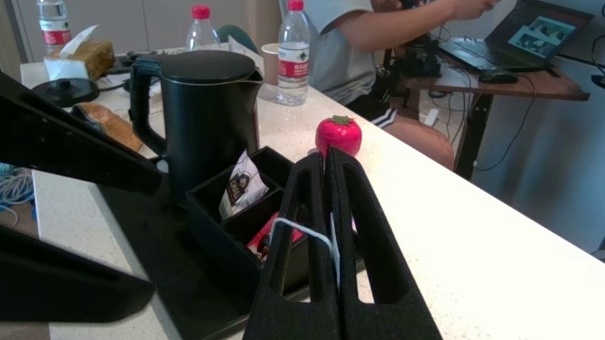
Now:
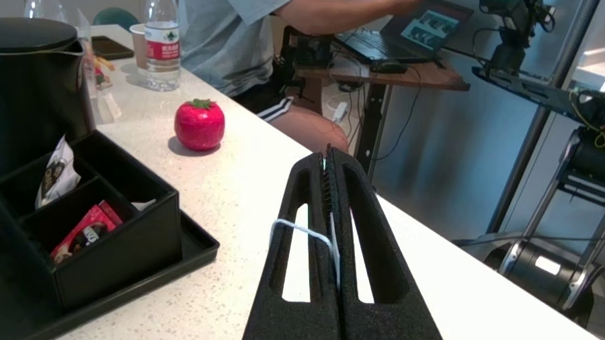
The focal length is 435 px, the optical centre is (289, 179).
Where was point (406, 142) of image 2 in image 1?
[508, 152]
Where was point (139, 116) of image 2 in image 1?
[276, 130]
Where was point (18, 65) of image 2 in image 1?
[215, 93]
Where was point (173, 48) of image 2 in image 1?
[303, 66]
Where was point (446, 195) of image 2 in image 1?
[552, 207]
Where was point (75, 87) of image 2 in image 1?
[252, 109]
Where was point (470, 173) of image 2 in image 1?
[582, 185]
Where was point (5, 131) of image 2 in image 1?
[198, 147]
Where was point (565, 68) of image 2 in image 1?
out of view
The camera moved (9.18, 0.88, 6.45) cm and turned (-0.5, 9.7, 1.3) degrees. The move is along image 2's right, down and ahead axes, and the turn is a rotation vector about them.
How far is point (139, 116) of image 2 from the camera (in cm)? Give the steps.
In image 1: (276, 130)
Lens distortion: small
With the camera's turn undone = (276, 130) rotated by (0.5, -9.7, -1.3) degrees = (200, 126)
Parallax in x = 200 - 139 = 61 px
Pixels from centre = 200 - 289 = -89 px
Depth = (focal length × move right - pixels from centre × move ahead) / parallax = (435 × 9.18 - (-89) × 6.45) / 61 = (3993.3 - (-574.05)) / 61 = 4567.35 / 61 = 74.9 cm
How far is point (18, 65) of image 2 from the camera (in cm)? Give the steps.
In image 1: (215, 93)
Lens distortion: small
With the camera's turn undone = (215, 93) rotated by (0.5, -9.7, -1.3) degrees = (134, 88)
Parallax in x = 134 - 18 = 116 px
Pixels from centre = 134 - 289 = -155 px
Depth = (focal length × move right - pixels from centre × move ahead) / parallax = (435 × 9.18 - (-155) × 6.45) / 116 = (3993.3 - (-999.75)) / 116 = 4993.05 / 116 = 43.0 cm
